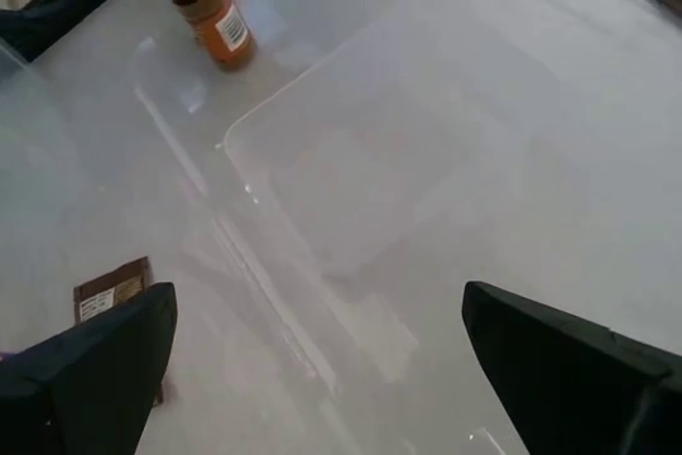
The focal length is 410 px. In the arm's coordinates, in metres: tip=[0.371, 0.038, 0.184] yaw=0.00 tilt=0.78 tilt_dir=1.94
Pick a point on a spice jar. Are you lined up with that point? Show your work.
Spice jar: at (215, 19)
Spot straight below the gripper: (395, 348)
Offset right in the picture ≈ -0.117 m
Offset up in the picture ≈ 0.263 m
Picture right, in the arm's axes = (cos(yaw), sin(yaw)) = (cos(0.00), sin(0.00)) = (1.000, 0.000)
Picture up, in the arm's axes = (-sin(yaw), cos(yaw)) = (0.000, 1.000)
Move = offset right × picture right + offset up × picture up = -0.117 × (1.000, 0.000) + 0.263 × (0.000, 1.000) = (-0.117, 0.263) m
New position = tip + move = (0.371, 0.038) + (-0.117, 0.263) = (0.254, 0.301) m
Length of the move = √((-0.117)² + 0.263²) = 0.288 m
Lined up (within 0.02 m)? 0.288 ≥ 0.02, so no
